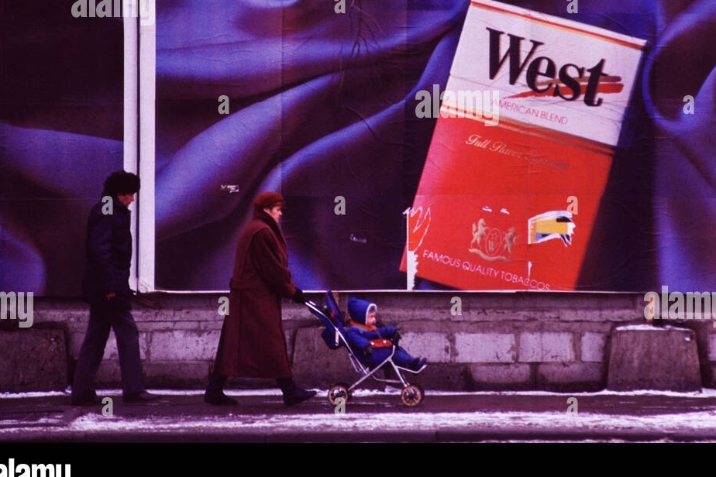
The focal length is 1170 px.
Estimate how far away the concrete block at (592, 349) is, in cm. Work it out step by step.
Opposite edges: (593, 332), (593, 362)
Physical size ≈ 29.1 cm
Size in pixels = 362 - 332 = 30 px
Distance = focal length × physical size / size in pixels = 1170 × 29.1 / 30 = 1134.9 cm
